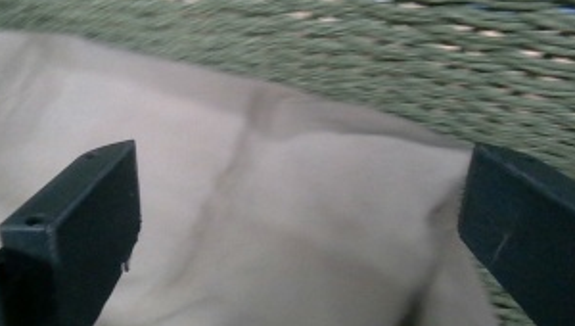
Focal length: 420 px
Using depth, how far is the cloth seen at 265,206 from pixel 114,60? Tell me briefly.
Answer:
roughly 0.102 m
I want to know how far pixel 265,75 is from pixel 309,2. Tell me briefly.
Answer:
About 0.048 m apart.
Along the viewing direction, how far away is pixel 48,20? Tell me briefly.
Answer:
Around 0.208 m.
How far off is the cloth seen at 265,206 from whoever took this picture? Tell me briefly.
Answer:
Close to 0.183 m.
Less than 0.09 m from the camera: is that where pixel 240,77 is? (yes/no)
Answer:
No
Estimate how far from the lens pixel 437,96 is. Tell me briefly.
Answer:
Maybe 0.163 m.
